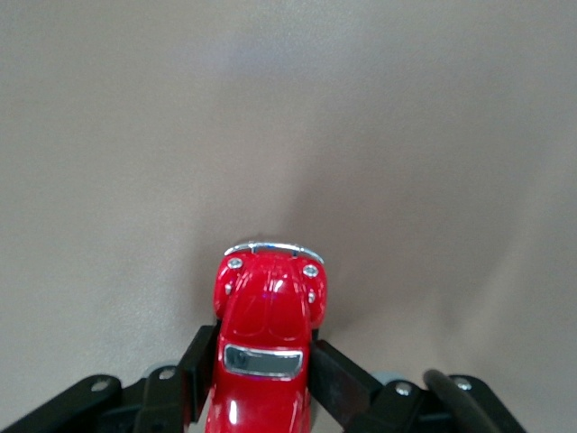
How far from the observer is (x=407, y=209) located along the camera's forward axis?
0.538 ft

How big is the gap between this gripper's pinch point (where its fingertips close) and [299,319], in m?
0.04

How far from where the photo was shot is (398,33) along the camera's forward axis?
0.16 meters

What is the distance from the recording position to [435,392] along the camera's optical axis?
0.10 metres

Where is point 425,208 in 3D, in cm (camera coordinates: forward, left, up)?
(16.4, -6.4, 0.4)

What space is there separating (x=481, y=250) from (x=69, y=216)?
0.19 m

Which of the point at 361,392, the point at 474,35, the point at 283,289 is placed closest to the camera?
the point at 361,392

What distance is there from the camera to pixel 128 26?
15.4cm

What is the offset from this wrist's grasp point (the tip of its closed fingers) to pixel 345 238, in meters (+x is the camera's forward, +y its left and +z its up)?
(0.000, -0.037, 0.050)

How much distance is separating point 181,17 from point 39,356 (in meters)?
0.17

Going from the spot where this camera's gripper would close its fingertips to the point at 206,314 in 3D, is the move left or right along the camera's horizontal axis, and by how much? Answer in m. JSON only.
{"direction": "left", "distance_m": 0.029}

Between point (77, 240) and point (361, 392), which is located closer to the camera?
point (361, 392)

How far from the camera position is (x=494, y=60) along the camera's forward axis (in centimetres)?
16.0

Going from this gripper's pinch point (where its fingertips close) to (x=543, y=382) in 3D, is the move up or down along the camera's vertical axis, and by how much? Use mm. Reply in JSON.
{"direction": "down", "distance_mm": 22}

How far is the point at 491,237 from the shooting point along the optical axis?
0.17m

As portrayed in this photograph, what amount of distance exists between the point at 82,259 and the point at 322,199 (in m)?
0.12

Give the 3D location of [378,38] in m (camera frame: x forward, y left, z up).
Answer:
(0.158, -0.040, 0.082)

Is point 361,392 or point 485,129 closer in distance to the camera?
point 361,392

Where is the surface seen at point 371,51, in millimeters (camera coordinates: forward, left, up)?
(158, -37, 76)

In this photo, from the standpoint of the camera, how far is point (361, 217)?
0.16m

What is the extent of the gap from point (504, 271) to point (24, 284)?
0.746ft

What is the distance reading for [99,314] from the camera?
0.535ft

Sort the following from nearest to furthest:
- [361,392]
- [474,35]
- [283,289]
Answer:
1. [361,392]
2. [283,289]
3. [474,35]

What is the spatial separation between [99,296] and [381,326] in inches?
5.30

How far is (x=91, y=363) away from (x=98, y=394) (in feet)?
0.24

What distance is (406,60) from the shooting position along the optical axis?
15.9 cm
